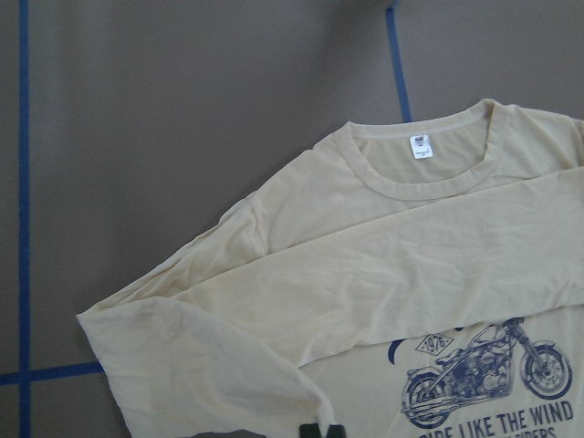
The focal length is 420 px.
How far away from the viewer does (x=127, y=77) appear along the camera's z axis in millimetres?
446

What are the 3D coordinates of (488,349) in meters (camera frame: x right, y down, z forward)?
(0.192, 0.126, 0.416)

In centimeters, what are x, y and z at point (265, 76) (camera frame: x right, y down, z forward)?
(-2.8, -15.7, 45.7)

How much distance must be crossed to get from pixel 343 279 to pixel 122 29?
354 mm

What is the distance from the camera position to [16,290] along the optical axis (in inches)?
15.66

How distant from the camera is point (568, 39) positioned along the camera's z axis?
492 millimetres

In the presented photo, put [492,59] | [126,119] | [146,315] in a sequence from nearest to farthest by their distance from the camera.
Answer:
[146,315], [126,119], [492,59]

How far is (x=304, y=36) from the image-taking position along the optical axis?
0.469 meters

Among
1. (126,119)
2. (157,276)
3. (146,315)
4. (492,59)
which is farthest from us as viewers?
(492,59)

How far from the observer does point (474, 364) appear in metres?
0.411

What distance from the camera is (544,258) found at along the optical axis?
17.30 inches

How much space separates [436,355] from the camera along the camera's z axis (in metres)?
0.406

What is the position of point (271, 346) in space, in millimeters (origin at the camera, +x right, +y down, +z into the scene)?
(-20, 118, 402)

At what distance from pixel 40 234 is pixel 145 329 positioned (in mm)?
146

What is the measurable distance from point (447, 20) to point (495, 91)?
0.326 ft

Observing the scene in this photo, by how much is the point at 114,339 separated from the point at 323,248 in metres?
0.210

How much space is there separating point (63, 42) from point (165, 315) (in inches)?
12.31

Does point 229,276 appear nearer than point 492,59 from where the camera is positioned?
Yes

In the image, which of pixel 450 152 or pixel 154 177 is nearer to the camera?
pixel 154 177

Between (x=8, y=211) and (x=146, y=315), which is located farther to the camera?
(x=8, y=211)

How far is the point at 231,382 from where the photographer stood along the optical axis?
34.8 centimetres

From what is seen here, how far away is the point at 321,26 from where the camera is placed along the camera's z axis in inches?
18.61

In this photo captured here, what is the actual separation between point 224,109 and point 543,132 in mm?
350
